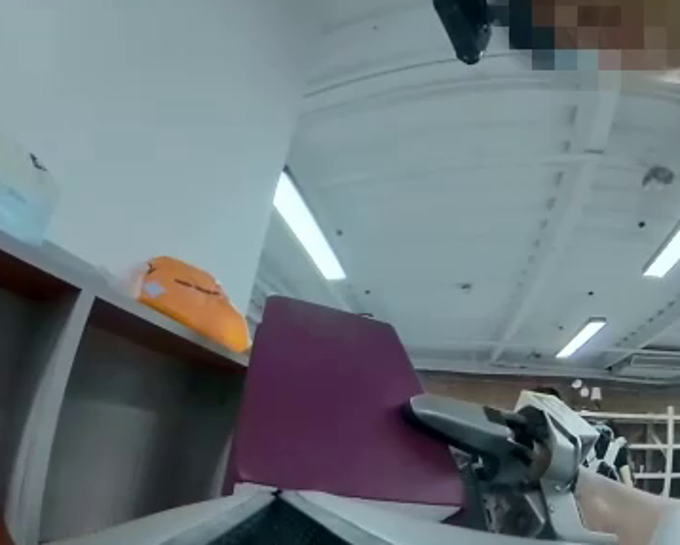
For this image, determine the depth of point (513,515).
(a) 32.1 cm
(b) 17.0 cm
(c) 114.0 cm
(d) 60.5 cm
(b) 17.0 cm
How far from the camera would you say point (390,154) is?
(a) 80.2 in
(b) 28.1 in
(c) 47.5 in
(a) 80.2 in
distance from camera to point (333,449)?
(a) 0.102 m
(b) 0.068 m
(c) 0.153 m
(c) 0.153 m
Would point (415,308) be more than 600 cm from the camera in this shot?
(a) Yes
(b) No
(b) No
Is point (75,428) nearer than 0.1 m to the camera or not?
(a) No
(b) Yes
(a) No
